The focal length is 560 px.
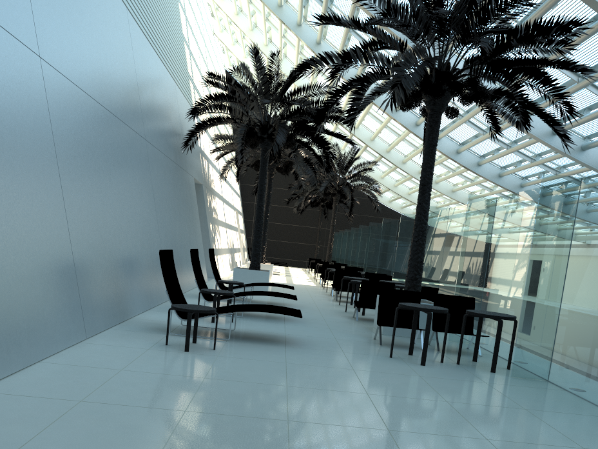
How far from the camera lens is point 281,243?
1609 inches

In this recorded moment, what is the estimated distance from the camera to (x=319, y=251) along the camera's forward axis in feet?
134

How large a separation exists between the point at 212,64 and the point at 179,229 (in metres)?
19.0

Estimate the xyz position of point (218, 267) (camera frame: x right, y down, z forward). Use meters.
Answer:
(-3.07, 1.64, 21.53)

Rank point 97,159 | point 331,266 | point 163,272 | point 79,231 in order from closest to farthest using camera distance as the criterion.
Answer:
point 79,231 < point 163,272 < point 97,159 < point 331,266

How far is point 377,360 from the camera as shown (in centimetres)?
740

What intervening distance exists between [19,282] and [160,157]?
817 cm

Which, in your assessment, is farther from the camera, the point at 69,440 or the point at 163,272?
the point at 163,272

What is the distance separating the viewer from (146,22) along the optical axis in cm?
1390

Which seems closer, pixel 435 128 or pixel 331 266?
pixel 435 128

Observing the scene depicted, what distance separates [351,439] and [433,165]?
24.5 ft

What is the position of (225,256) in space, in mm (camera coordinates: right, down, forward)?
(-3194, 1392, 24472)

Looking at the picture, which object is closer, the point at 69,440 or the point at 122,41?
the point at 69,440

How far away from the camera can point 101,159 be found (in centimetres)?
859

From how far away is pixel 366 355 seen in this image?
7.65 meters

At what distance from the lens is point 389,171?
32.0m

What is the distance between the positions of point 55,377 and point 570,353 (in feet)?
19.2

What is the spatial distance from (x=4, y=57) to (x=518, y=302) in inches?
288

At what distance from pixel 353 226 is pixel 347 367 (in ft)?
113

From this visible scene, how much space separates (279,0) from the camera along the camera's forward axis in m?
22.0

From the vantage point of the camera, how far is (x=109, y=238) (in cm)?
836

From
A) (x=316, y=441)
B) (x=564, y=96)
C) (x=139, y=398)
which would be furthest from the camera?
(x=564, y=96)

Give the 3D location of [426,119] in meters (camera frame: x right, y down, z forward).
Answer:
(2.69, -2.17, 12.41)
